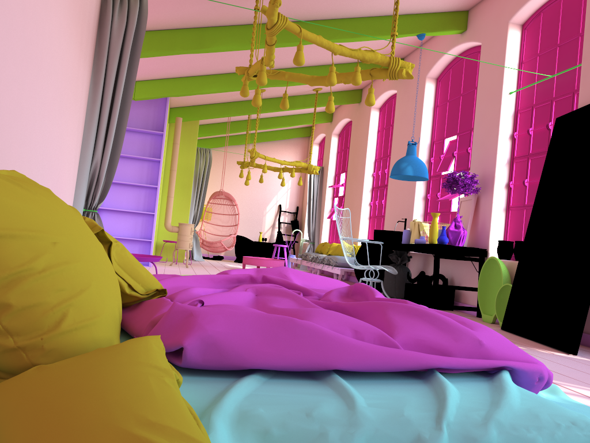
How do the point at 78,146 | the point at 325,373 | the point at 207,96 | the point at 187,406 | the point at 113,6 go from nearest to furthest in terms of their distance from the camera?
the point at 187,406
the point at 325,373
the point at 78,146
the point at 113,6
the point at 207,96

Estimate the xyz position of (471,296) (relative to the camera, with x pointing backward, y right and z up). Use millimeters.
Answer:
(-6347, 2194, -861)

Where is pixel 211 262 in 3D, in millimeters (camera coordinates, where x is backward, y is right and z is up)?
(-12510, -2038, -850)

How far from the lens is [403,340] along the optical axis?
184cm

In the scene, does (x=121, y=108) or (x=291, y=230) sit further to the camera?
(x=291, y=230)

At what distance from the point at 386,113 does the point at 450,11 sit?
10.6ft

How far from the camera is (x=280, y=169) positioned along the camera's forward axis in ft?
33.3

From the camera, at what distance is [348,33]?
671 cm

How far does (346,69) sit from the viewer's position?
8.84 metres

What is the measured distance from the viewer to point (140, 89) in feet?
26.3

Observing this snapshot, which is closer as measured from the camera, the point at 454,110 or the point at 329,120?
the point at 454,110

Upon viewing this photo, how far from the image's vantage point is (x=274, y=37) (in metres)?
4.37

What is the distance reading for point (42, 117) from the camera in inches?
116

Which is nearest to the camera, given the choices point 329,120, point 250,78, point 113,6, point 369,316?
point 369,316

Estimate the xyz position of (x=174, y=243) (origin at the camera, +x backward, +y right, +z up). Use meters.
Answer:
(-11.04, -2.61, -0.35)

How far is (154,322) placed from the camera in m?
1.73

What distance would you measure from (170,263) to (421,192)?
207 inches

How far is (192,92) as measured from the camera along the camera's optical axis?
822cm

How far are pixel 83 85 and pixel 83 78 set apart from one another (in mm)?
62

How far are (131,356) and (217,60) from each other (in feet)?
23.1

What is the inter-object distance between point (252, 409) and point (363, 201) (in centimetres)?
923

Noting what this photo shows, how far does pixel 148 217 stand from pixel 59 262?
25.9 ft

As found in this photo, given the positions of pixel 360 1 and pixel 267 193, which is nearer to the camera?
pixel 360 1
